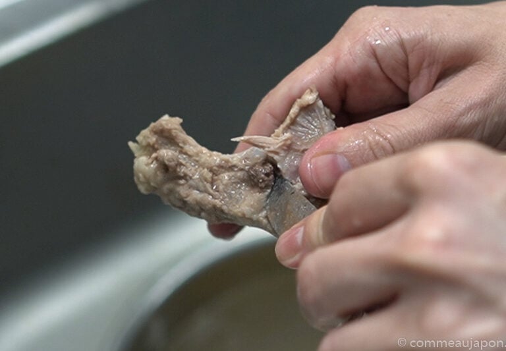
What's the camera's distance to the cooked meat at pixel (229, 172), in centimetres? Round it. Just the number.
37
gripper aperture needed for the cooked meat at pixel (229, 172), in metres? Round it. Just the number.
0.04
